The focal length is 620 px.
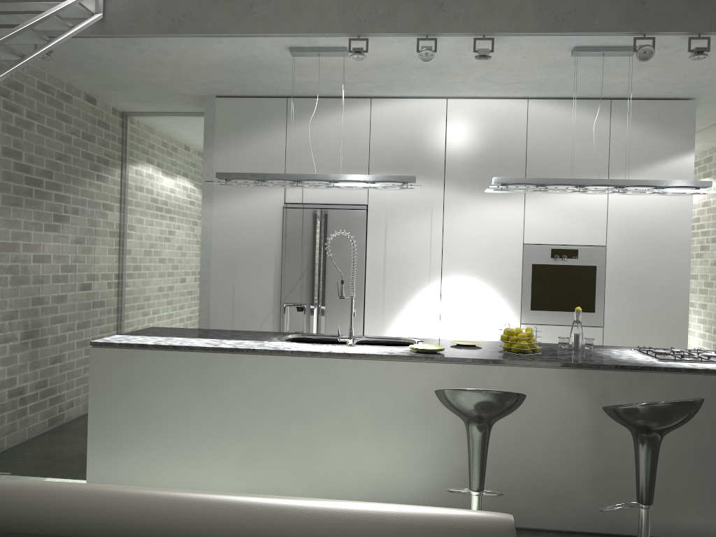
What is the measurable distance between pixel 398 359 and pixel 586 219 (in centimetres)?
263

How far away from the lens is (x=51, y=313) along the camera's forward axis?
5.27m

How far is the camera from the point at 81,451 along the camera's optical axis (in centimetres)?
476

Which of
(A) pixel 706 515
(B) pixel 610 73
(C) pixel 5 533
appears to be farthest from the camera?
(B) pixel 610 73

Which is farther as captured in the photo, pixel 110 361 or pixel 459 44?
pixel 459 44

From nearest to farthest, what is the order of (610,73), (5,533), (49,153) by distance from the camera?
(5,533)
(610,73)
(49,153)

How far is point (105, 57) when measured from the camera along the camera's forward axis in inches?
184

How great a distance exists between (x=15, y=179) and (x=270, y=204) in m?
2.03

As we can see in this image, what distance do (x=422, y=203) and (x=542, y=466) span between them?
2.63 m

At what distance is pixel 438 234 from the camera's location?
5481 millimetres

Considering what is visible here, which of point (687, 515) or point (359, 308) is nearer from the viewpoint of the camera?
point (687, 515)

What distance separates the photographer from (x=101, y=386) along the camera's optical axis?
3.80 m

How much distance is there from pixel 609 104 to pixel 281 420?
12.7ft

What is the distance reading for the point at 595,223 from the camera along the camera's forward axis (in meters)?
5.35

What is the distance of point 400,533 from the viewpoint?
1963mm

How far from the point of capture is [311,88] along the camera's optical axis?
5.34m

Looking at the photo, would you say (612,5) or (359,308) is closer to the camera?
(612,5)

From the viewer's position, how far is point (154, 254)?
6.40 meters

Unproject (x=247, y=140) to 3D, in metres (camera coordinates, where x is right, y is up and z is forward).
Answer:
(-1.01, 1.17, 5.64)

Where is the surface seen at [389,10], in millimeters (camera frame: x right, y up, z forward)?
(201, 1672, 4013)

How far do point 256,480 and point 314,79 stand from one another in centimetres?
314

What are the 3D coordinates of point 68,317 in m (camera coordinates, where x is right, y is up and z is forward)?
(-2.58, -0.43, 5.53)

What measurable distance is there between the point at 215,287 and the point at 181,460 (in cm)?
218
